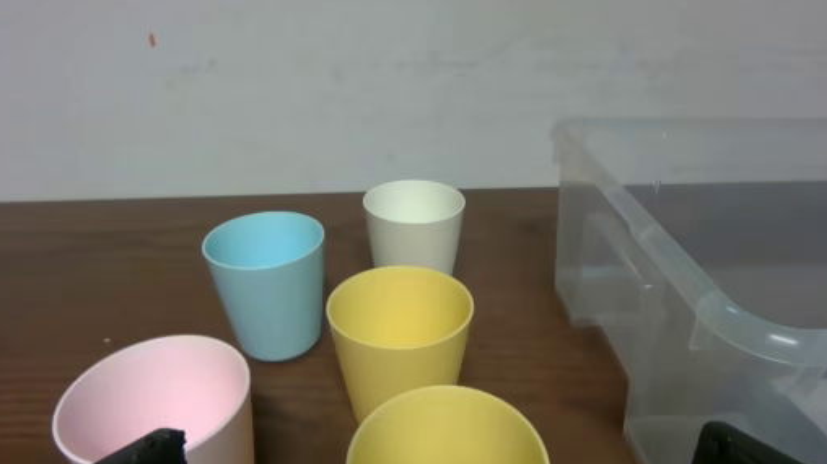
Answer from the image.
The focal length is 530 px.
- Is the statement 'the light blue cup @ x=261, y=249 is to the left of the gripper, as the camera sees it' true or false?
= true
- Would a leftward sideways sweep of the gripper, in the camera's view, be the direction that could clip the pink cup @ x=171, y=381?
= yes
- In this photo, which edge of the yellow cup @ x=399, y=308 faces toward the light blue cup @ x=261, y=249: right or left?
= left
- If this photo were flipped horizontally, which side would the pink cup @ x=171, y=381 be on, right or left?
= right
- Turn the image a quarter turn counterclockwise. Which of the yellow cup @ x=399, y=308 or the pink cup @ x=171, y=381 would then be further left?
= the yellow cup
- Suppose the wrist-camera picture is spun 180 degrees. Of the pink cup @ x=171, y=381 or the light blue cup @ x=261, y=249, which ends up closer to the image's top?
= the pink cup
